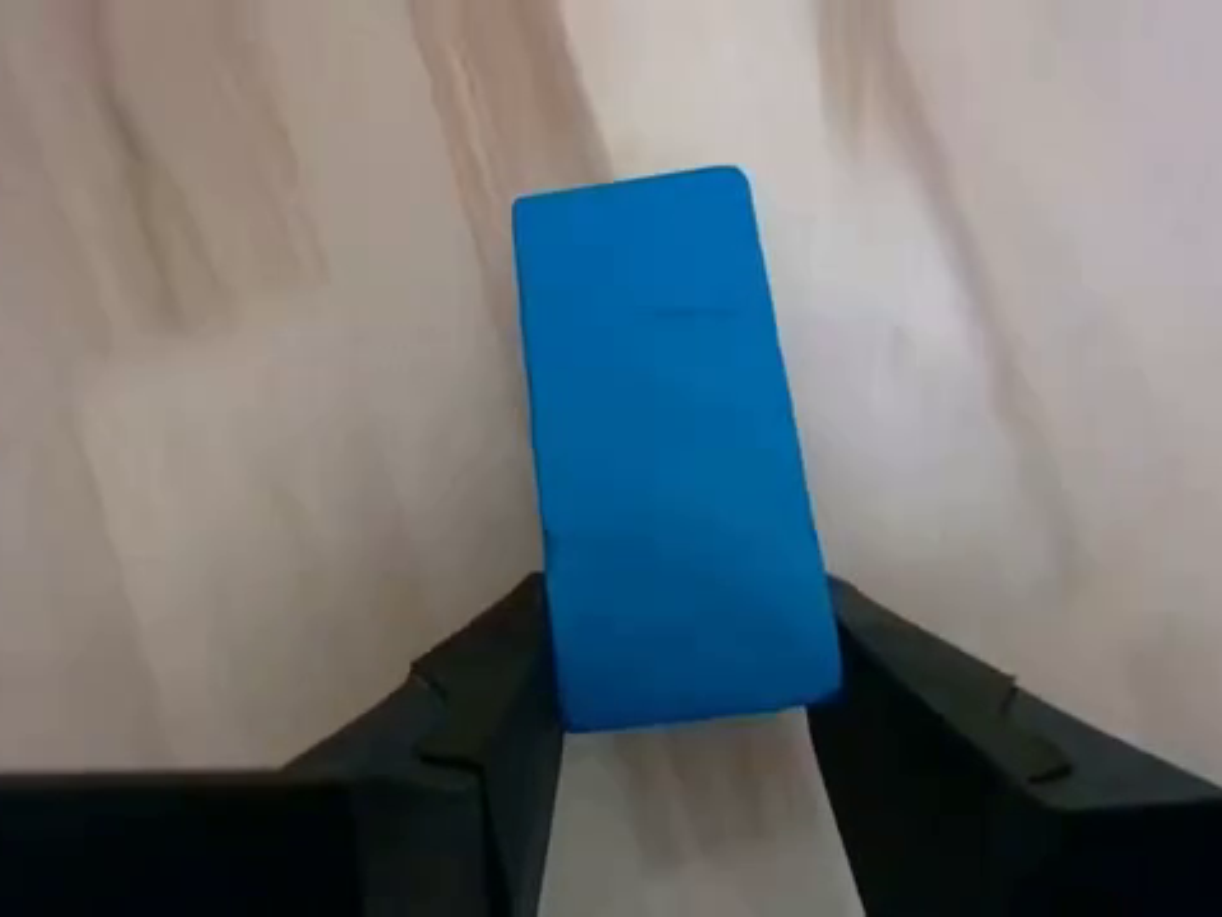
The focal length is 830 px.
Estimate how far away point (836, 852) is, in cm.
11.7
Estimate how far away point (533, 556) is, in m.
0.12
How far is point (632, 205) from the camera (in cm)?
9.4
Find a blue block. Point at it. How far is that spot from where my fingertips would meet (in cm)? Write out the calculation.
Where the fingertips would meet: at (698, 603), depth ≈ 10.9 cm
Blue block: at (696, 638), depth ≈ 8.2 cm
Forward = object depth - fingertip depth = 8.2 - 10.9 = -2.7 cm
Right of the fingertips ≈ -0.3 cm
Down from the fingertips ≈ -0.1 cm
Straight-line distance = √(forward² + right² + down²) = √((-2.7)² + (-0.3)² + (-0.1)²) = 2.7 cm
